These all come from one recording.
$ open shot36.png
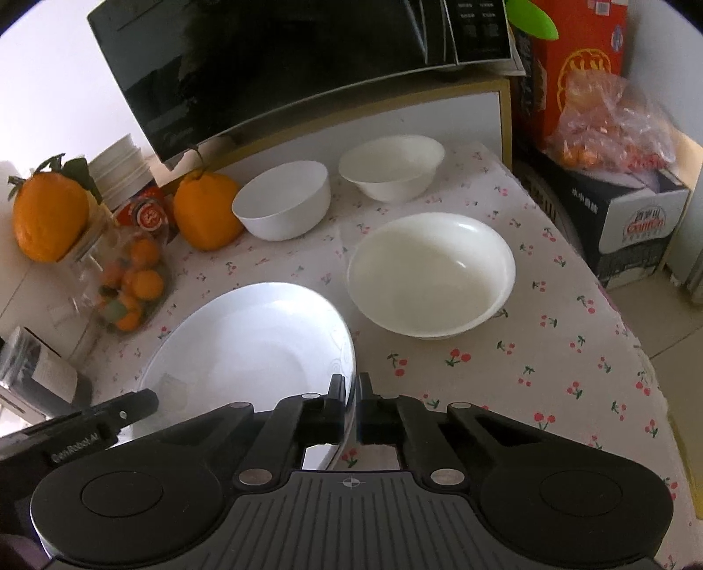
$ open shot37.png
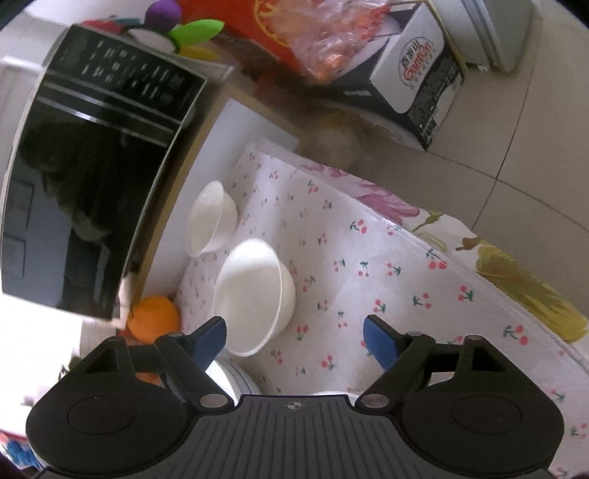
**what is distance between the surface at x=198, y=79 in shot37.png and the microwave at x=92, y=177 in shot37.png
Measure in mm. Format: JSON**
{"result_mm": 211}

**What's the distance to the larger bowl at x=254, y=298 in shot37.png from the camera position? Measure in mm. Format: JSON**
{"result_mm": 301}

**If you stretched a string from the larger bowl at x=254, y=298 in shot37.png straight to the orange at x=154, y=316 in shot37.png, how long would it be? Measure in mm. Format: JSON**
{"result_mm": 237}

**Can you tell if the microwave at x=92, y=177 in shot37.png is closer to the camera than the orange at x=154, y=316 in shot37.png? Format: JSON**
{"result": true}

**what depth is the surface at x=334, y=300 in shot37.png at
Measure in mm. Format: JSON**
{"result_mm": 237}

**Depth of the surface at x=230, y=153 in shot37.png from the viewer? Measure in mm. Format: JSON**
{"result_mm": 449}

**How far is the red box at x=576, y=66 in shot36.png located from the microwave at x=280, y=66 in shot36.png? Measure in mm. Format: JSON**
{"result_mm": 493}

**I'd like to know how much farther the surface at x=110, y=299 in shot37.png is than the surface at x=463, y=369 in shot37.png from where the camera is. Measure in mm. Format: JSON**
{"result_mm": 344}

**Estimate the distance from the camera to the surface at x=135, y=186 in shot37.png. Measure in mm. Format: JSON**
{"result_mm": 354}

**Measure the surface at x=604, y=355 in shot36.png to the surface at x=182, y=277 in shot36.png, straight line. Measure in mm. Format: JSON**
{"result_mm": 431}

